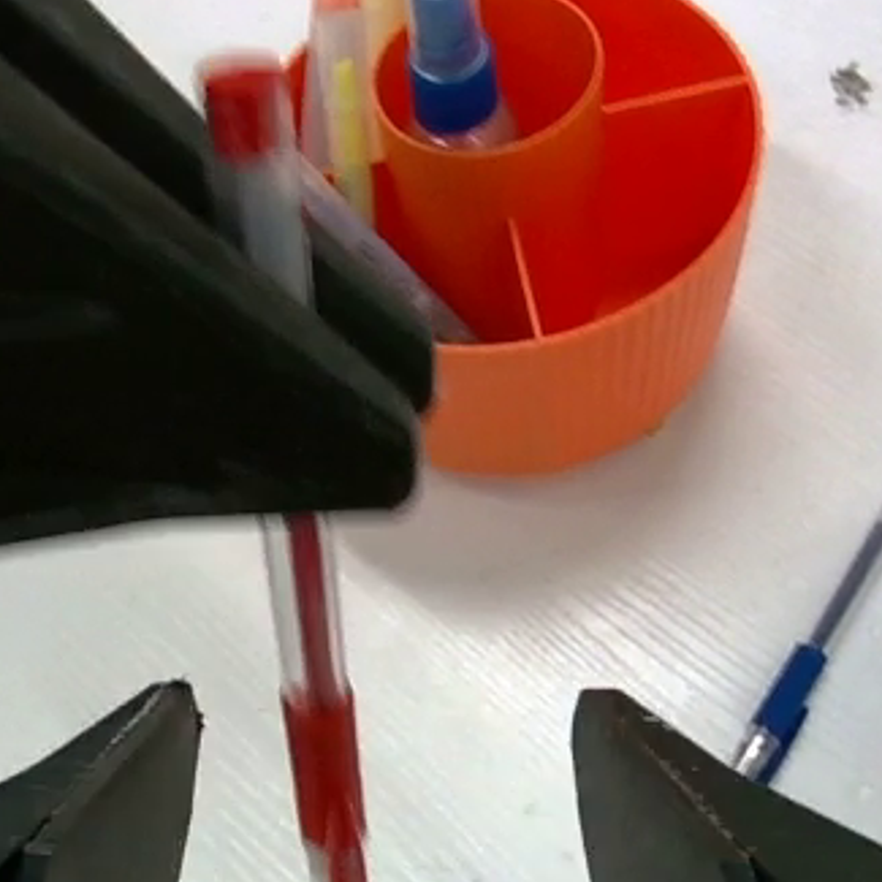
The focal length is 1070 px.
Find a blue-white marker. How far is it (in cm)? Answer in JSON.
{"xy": [443, 36], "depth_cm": 25.1}
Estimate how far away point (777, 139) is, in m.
0.401
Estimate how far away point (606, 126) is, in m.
0.301
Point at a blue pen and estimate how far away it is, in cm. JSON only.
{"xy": [839, 609], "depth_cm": 32.3}
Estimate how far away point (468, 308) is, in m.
0.316
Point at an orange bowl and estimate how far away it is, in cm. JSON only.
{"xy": [606, 324], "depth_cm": 27.1}
